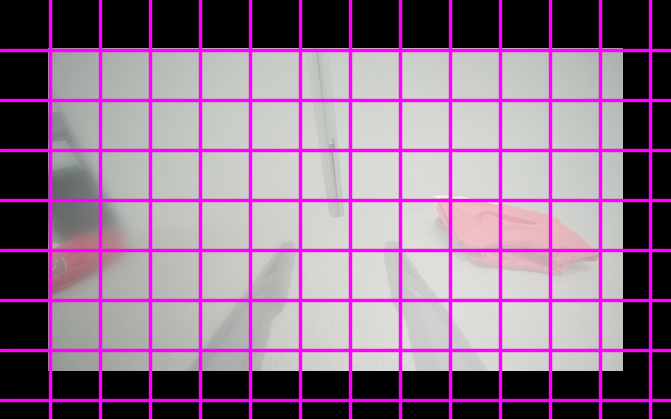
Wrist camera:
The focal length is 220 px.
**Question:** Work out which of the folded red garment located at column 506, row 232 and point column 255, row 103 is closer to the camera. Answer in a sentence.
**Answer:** The folded red garment located at column 506, row 232 is nearer the lens.

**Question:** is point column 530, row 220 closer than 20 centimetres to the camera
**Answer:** No.

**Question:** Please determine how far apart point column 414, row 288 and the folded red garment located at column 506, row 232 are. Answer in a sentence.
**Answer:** They're about 27.5 centimetres apart.

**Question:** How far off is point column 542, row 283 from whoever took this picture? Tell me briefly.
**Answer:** 23.7 centimetres.

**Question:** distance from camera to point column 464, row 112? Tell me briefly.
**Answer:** 59.0 centimetres.

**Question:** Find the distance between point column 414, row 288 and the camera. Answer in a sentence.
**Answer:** It's about 7.7 centimetres away.

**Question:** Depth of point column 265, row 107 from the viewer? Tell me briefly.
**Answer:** Roughly 67.8 centimetres from the viewpoint.

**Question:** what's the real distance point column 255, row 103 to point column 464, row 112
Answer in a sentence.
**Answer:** The distance is about 60.6 centimetres.

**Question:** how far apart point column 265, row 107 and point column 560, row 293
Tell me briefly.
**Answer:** About 78.2 centimetres apart.

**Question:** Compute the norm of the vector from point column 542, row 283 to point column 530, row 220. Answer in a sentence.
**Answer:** It's about 10.7 centimetres.

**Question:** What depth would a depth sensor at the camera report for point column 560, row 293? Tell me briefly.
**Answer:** Estimated at 22.3 centimetres.

